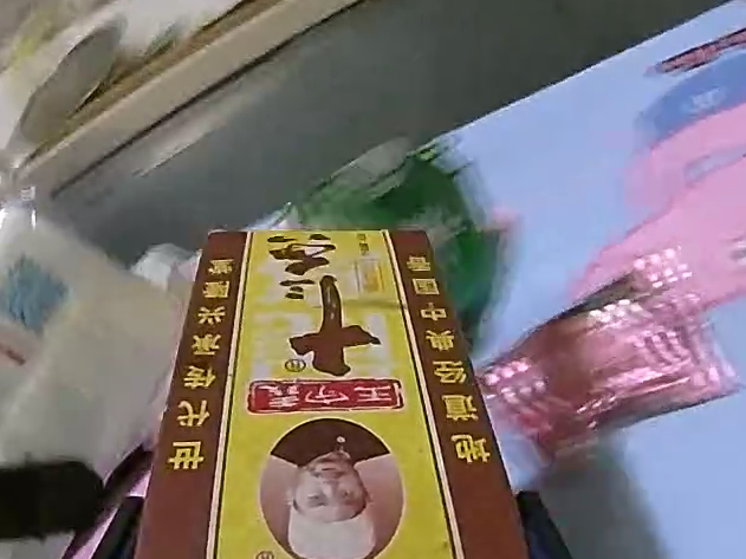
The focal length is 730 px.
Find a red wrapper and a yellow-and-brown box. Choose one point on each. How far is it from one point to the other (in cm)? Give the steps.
Red wrapper: at (627, 355), depth ≈ 22.0 cm
Yellow-and-brown box: at (331, 541), depth ≈ 11.1 cm
Difference across the image ≈ 9.9 cm
Depth difference = 22.0 - 11.1 = 10.9 cm
Distance = √(difference across the image² + depth difference²) = √(9.9² + 10.9²) = 14.7 cm
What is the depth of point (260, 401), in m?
0.136
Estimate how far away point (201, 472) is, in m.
0.120
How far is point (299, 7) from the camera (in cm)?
79.7
